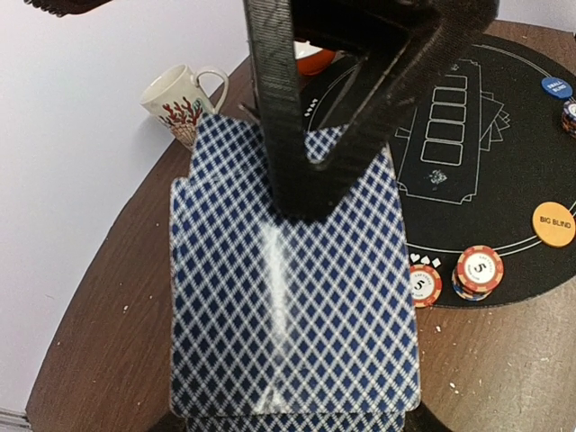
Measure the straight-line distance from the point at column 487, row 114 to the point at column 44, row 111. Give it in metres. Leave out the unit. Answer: 0.65
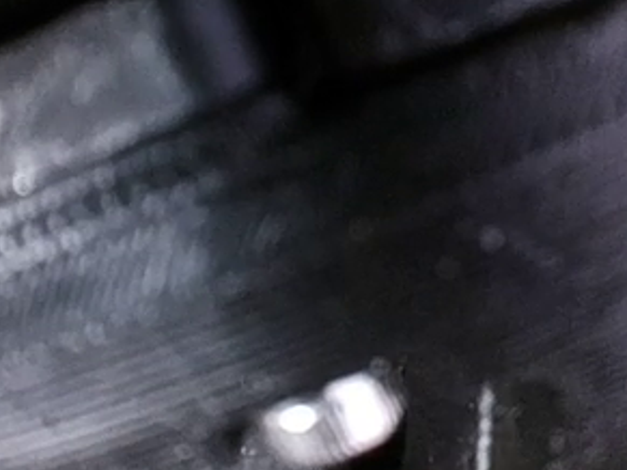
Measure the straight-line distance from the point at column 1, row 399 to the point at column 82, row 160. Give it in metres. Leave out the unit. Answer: 0.01
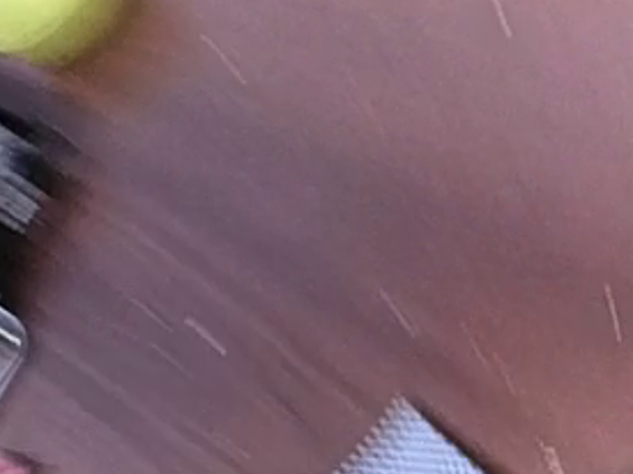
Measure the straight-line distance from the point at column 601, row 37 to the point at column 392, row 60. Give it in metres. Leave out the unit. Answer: 0.09
